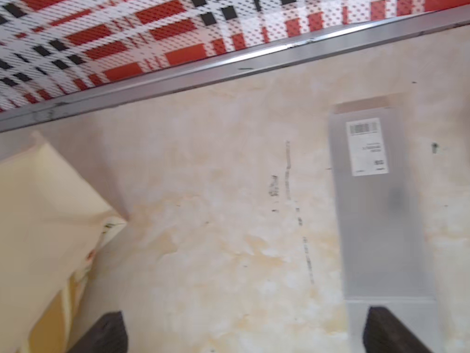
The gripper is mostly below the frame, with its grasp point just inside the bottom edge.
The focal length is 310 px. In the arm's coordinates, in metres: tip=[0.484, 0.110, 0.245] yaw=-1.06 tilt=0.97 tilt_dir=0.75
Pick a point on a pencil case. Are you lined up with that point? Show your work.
Pencil case: pixel (378, 214)
Where the gripper would land if lowered straight down: (322, 335)
Error right in the image ≈ 0.064 m
Error up in the image ≈ 0.097 m
Image right, in the arm's axes = (cos(yaw), sin(yaw)) = (cos(-1.06), sin(-1.06)) = (0.489, -0.872)
Image up, in the arm's axes = (-sin(yaw), cos(yaw)) = (0.872, 0.489)
Move = error right · image right + error up · image up = 0.064 · (0.489, -0.872) + 0.097 · (0.872, 0.489) = (0.116, -0.008) m
Target = tip + move = (0.484, 0.110) + (0.116, -0.008) = (0.600, 0.102) m
Length of the move = √(0.116² + (-0.008)²) = 0.116 m
Lined up (within 0.02 m)? 0.116 ≥ 0.02, so no
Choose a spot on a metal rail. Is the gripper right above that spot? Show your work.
Metal rail: pixel (226, 72)
Where the gripper would land if lowered straight down: (322, 335)
Error right in the image ≈ -0.098 m
Error up in the image ≈ 0.300 m
Image right, in the arm's axes = (cos(yaw), sin(yaw)) = (cos(-1.06), sin(-1.06)) = (0.489, -0.872)
Image up, in the arm's axes = (-sin(yaw), cos(yaw)) = (0.872, 0.489)
Move = error right · image right + error up · image up = -0.098 · (0.489, -0.872) + 0.300 · (0.872, 0.489) = (0.214, 0.232) m
Target = tip + move = (0.484, 0.110) + (0.214, 0.232) = (0.698, 0.342) m
Length of the move = √(0.214² + 0.232²) = 0.316 m
Lined up (within 0.02 m)? 0.316 ≥ 0.02, so no
